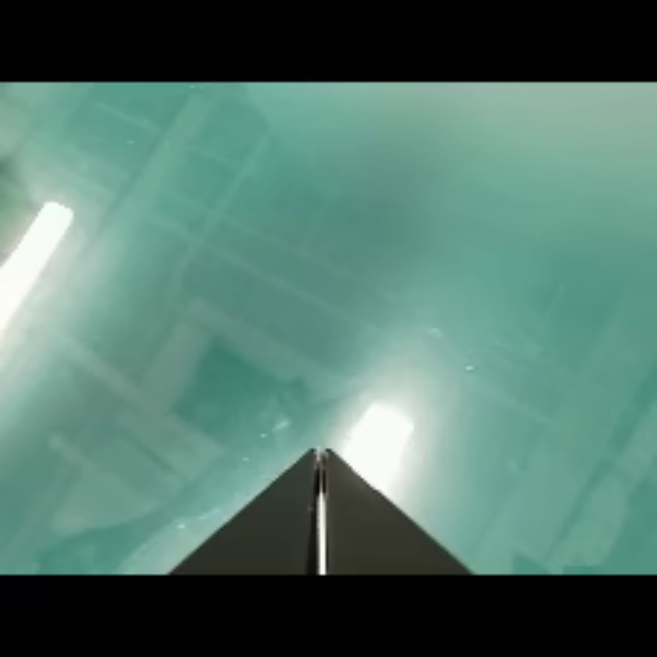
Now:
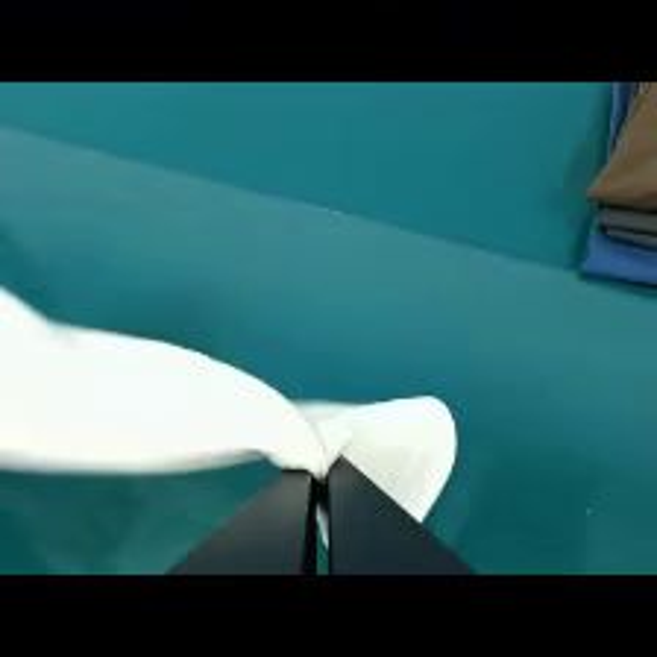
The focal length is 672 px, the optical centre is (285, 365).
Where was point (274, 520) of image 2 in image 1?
on the gripper
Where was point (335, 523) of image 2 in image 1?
on the gripper
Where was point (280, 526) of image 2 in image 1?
on the gripper
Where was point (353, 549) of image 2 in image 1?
on the gripper
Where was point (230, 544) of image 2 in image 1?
on the gripper
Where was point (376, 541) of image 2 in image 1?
on the gripper
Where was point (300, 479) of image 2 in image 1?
on the gripper
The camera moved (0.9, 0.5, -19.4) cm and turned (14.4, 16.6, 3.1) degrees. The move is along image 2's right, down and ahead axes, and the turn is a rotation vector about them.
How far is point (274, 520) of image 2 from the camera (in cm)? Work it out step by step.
Same point in image 1: it moves with the camera, so can't triangulate
Depth ~ 12.4 cm
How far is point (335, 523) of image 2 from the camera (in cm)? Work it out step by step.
Same point in image 1: it moves with the camera, so can't triangulate
Depth ~ 12.7 cm
